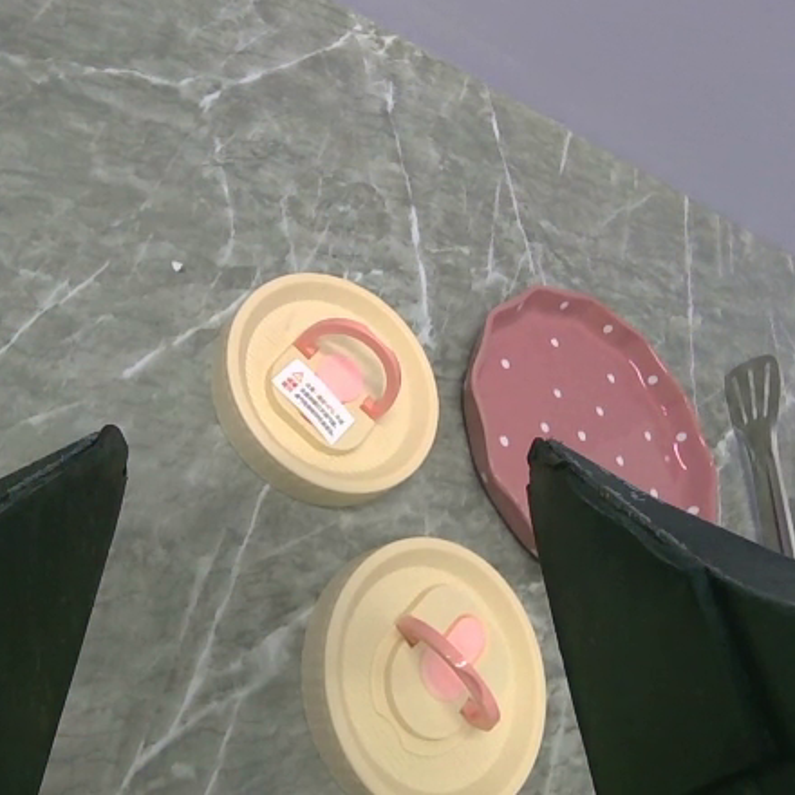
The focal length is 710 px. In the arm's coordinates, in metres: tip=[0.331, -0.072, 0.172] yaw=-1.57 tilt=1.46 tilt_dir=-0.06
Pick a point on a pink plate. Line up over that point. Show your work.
Pink plate: pixel (561, 371)
Spot straight below the gripper: (122, 604)
Offset right in the image ≈ 0.236 m
Offset up in the image ≈ 0.170 m
Image right, in the arm's axes = (cos(yaw), sin(yaw)) = (cos(-1.57), sin(-1.57)) = (0.001, -1.000)
Image up, in the arm's axes = (-sin(yaw), cos(yaw)) = (1.000, 0.001)
Move = offset right × image right + offset up × image up = 0.236 × (0.001, -1.000) + 0.170 × (1.000, 0.001) = (0.170, -0.236) m
New position = tip + move = (0.331, -0.072) + (0.170, -0.236) = (0.501, -0.308) m
Length of the move = √(0.170² + (-0.236)²) = 0.291 m
Already lined up (within 0.02 m)? 0.291 ≥ 0.02, so no
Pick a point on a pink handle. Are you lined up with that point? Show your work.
Pink handle: pixel (481, 709)
Spot straight below the gripper: (122, 604)
Offset right in the image ≈ 0.137 m
Offset up in the image ≈ -0.030 m
Image right, in the arm's axes = (cos(yaw), sin(yaw)) = (cos(-1.57), sin(-1.57)) = (0.001, -1.000)
Image up, in the arm's axes = (-sin(yaw), cos(yaw)) = (1.000, 0.001)
Move = offset right × image right + offset up × image up = 0.137 × (0.001, -1.000) + (-0.030) × (1.000, 0.001) = (-0.030, -0.137) m
New position = tip + move = (0.331, -0.072) + (-0.030, -0.137) = (0.301, -0.209) m
Length of the move = √((-0.030)² + (-0.137)²) = 0.140 m
Lined up (within 0.02 m)? 0.140 ≥ 0.02, so no
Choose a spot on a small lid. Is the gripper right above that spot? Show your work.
Small lid: pixel (423, 682)
Spot straight below the gripper: (122, 604)
Offset right in the image ≈ 0.123 m
Offset up in the image ≈ -0.019 m
Image right, in the arm's axes = (cos(yaw), sin(yaw)) = (cos(-1.57), sin(-1.57)) = (0.001, -1.000)
Image up, in the arm's axes = (-sin(yaw), cos(yaw)) = (1.000, 0.001)
Move = offset right × image right + offset up × image up = 0.123 × (0.001, -1.000) + (-0.019) × (1.000, 0.001) = (-0.019, -0.123) m
New position = tip + move = (0.331, -0.072) + (-0.019, -0.123) = (0.312, -0.195) m
Length of the move = √((-0.019)² + (-0.123)²) = 0.124 m
Lined up (within 0.02 m)? 0.124 ≥ 0.02, so no
